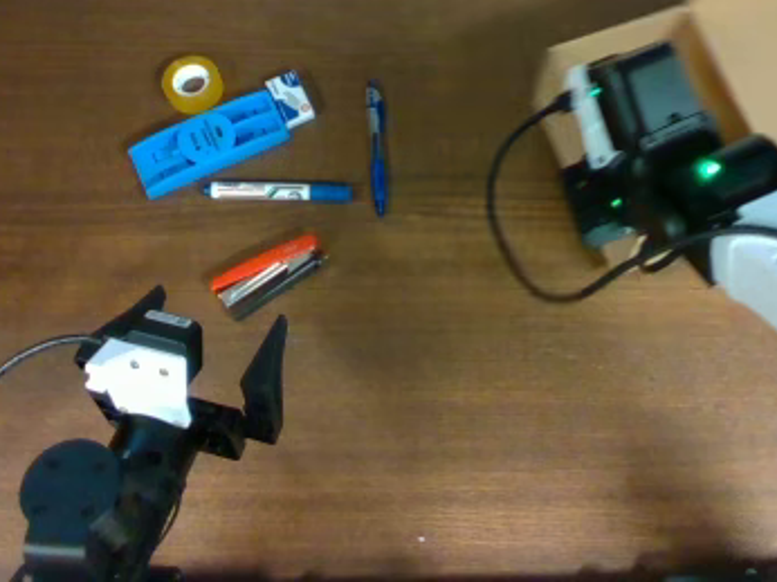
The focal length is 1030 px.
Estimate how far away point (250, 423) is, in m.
0.726
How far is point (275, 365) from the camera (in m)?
0.751
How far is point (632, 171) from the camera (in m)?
0.695
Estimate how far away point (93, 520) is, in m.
0.575
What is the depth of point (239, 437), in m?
0.722
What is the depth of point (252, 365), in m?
0.710
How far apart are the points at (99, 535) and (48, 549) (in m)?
0.031
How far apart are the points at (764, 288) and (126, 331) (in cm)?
44.7
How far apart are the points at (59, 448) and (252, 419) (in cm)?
14.9
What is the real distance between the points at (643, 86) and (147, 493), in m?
0.409
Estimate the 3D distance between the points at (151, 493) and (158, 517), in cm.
1.7
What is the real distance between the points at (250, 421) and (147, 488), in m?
0.087
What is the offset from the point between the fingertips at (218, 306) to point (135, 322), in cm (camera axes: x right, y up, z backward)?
-5.6, -0.9, 2.3
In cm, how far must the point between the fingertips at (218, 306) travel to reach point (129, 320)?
6.6
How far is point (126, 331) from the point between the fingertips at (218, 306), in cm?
6.9
